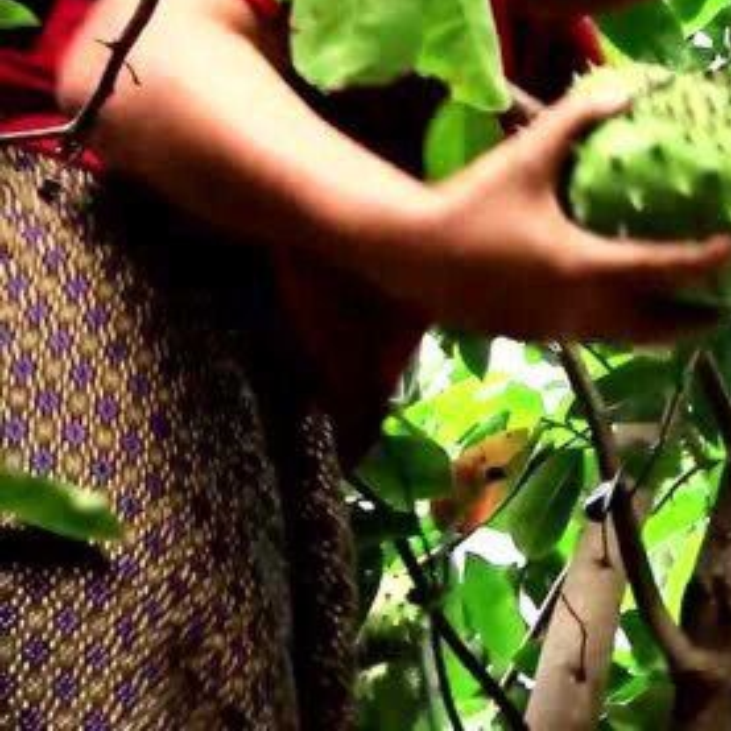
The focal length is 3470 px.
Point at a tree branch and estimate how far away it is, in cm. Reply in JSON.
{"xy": [629, 523], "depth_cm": 226.1}
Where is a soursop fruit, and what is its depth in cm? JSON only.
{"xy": [721, 186], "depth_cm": 171.3}
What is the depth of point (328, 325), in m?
1.99
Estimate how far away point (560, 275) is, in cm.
163.8
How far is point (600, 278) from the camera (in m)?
1.64
